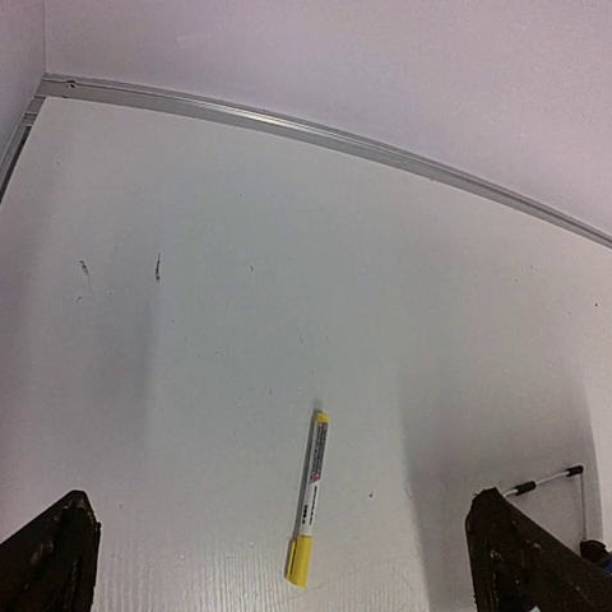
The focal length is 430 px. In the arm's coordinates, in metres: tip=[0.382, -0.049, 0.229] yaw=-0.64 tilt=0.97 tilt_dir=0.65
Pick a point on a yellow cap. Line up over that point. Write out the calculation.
Yellow cap: pixel (301, 545)
Spot straight below the gripper: (171, 503)
Offset right in the picture ~ 0.099 m
Offset up in the picture ~ -0.030 m
Picture right, in the arm's axes = (cos(yaw), sin(yaw)) = (cos(-0.64), sin(-0.64)) = (0.802, -0.597)
Picture up, in the arm's axes = (-sin(yaw), cos(yaw)) = (0.597, 0.802)
Move = offset right * picture right + offset up * picture up = 0.099 * (0.802, -0.597) + (-0.030) * (0.597, 0.802) = (0.061, -0.083) m
Target = tip + move = (0.382, -0.049) + (0.061, -0.083) = (0.443, -0.132) m
Distance to move = sqrt(0.061**2 + (-0.083)**2) = 0.103 m
Lined up before the move (within 0.02 m)? 0.103 >= 0.02, so no
